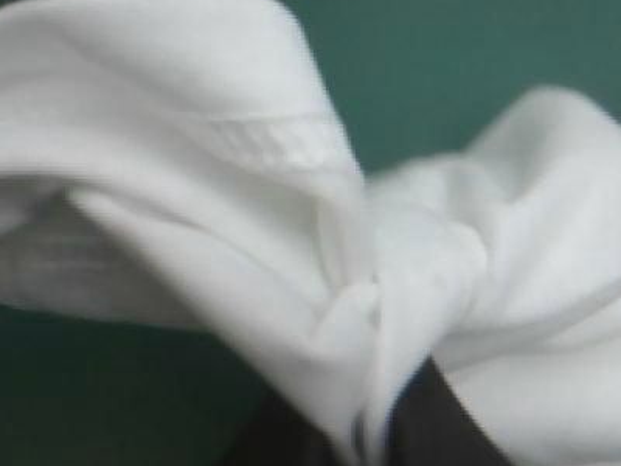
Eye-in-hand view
The camera is separated from the T-shirt seen at (173, 208) by 115mm.
The estimated depth of the point at (317, 252) from the camera is 115mm.
The estimated depth of the point at (438, 2) from the camera is 210mm.
The distance between the lens and the point at (163, 376) is 219mm.
